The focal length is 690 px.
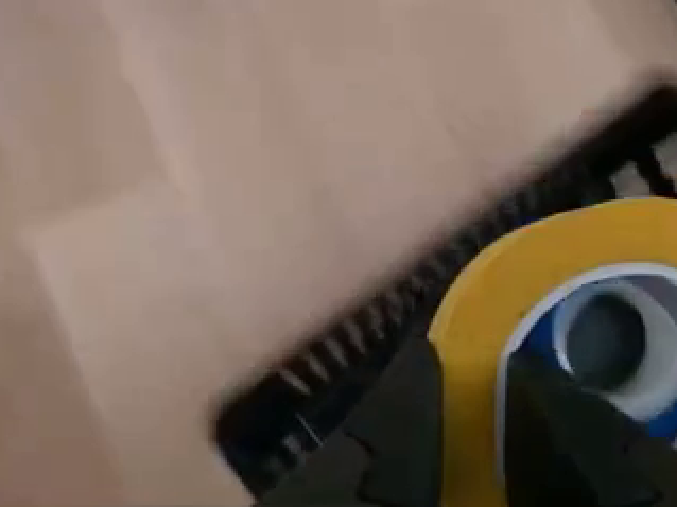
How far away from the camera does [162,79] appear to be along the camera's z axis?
0.231m

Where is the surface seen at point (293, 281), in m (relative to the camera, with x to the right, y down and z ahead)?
(-0.014, 0.009, 0.223)

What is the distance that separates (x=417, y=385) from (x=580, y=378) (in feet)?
0.118

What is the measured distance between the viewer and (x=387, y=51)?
23.6 cm

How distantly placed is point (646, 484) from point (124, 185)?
0.195 m

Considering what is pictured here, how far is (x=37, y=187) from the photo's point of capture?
224mm

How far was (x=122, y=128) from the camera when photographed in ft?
0.749

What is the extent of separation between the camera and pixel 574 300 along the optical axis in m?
0.107

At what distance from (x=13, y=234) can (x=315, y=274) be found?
0.093m

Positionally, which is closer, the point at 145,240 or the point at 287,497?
the point at 287,497

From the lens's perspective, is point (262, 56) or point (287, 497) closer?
point (287, 497)

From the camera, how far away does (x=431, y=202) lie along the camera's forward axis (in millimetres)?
229

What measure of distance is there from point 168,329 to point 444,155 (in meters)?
0.105

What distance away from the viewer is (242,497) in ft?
0.693

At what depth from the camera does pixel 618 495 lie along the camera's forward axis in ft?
0.196

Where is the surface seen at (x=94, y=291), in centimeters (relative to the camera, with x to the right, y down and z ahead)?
(-7.4, 1.2, 21.9)

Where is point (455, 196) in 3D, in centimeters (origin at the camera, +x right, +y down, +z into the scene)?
(4.0, -1.9, 22.9)

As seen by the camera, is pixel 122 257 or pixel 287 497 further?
pixel 122 257

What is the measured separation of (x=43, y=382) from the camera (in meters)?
0.214

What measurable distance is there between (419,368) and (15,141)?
181mm

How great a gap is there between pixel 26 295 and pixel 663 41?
233 millimetres
